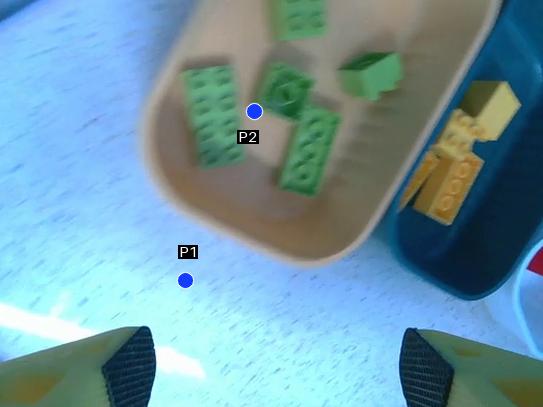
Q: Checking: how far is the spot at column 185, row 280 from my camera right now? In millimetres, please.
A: 295
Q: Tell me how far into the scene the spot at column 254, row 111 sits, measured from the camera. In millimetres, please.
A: 276
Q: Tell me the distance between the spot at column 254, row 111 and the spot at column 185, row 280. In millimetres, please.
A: 132
